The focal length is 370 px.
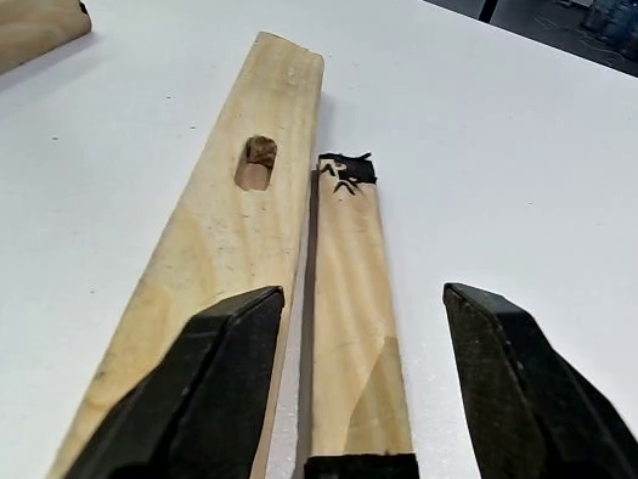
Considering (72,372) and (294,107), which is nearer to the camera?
(72,372)

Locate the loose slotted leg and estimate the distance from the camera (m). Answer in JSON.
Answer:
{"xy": [233, 202], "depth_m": 0.130}

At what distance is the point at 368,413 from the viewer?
0.287ft

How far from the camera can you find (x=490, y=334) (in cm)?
6.8

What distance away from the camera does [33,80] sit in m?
0.19

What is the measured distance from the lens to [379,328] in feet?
0.35

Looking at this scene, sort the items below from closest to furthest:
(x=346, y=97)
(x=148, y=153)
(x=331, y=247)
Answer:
(x=331, y=247) < (x=148, y=153) < (x=346, y=97)

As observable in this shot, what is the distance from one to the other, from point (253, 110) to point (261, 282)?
0.291ft

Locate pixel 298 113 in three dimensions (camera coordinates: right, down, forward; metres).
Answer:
(-0.009, -0.055, 0.172)

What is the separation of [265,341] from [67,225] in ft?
0.30

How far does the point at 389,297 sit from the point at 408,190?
78mm

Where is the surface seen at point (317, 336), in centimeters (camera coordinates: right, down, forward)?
(0.0, 2.8, 10.5)

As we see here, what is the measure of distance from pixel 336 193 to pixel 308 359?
0.213ft

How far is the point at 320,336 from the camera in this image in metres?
0.10

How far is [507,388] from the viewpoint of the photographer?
0.06 m

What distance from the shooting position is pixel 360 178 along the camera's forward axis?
156 millimetres

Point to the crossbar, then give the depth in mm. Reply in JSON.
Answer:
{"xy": [349, 270], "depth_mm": 120}

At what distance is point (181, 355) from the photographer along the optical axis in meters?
0.07

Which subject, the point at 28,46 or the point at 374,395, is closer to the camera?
the point at 374,395
